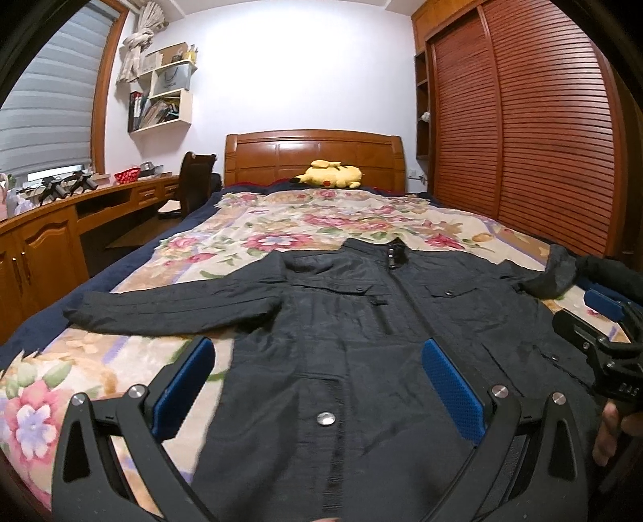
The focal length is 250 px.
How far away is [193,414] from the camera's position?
0.189 meters

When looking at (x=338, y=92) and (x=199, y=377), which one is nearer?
(x=199, y=377)

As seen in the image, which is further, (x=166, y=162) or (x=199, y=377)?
(x=166, y=162)

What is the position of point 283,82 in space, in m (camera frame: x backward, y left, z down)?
(-1.574, 0.294, -1.491)

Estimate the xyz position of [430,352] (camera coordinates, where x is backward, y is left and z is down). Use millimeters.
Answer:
(-96, -48, 38)

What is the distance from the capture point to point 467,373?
7.1 cm

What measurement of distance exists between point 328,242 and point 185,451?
2.060 feet

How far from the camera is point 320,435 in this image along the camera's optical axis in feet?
0.547

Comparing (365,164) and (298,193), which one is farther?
(365,164)

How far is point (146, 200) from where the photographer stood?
1.305 m

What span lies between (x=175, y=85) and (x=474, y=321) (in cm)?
226.9

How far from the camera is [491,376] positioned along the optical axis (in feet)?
0.650

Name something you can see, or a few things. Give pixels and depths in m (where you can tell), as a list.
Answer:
- wooden desk [48,236]
- chair [194,184]: 1.203 m
- dark jacket [362,322]: 0.336 m

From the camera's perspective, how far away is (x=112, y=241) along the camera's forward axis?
1.031 meters

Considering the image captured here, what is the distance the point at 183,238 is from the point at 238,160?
3.964ft

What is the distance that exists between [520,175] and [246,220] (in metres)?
1.243

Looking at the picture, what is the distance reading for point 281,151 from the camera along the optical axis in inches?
68.07

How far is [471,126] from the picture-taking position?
1060 millimetres
